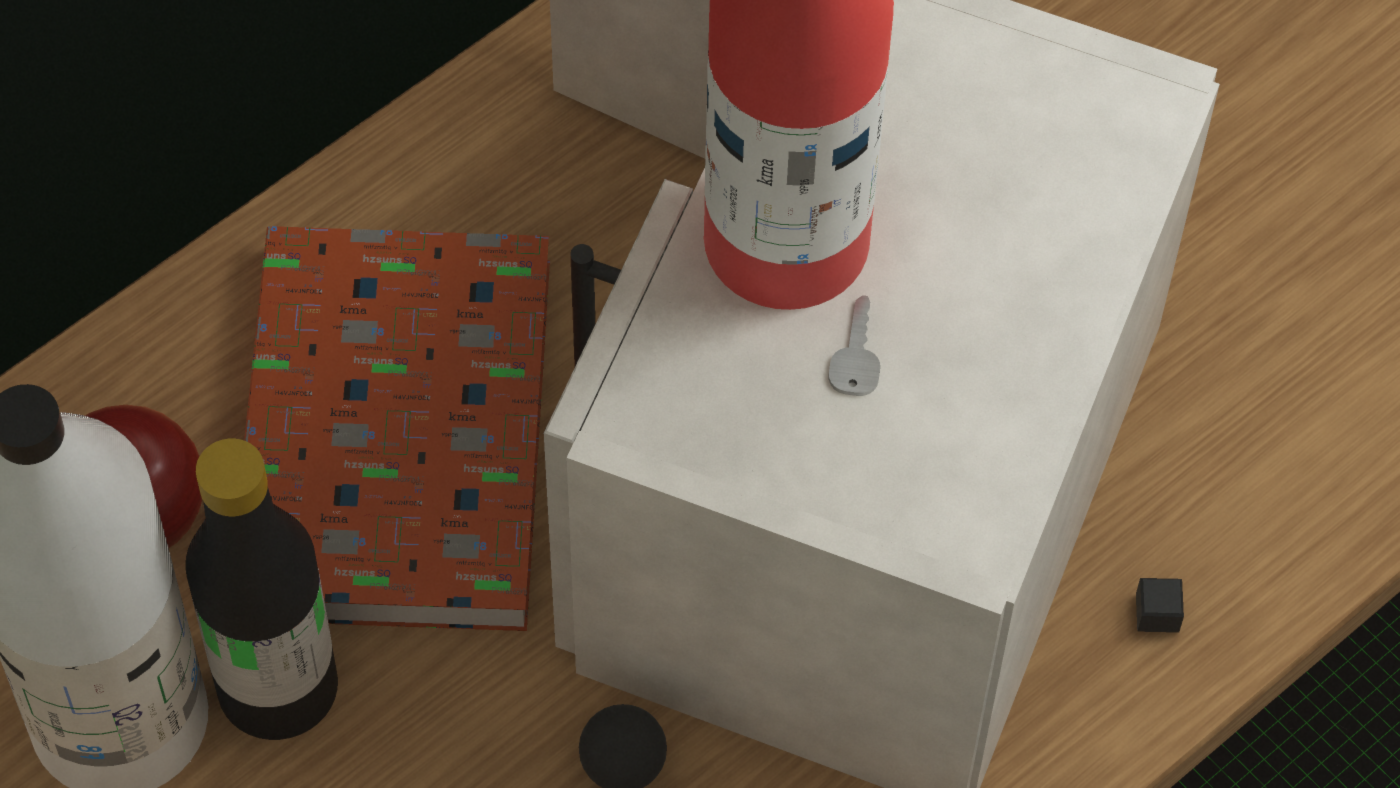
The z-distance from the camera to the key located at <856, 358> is 1.62 metres.
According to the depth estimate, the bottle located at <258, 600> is 1.65 metres from the camera.
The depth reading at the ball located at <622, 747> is 1.74 metres.
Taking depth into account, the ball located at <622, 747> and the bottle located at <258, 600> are 0.20 metres apart.
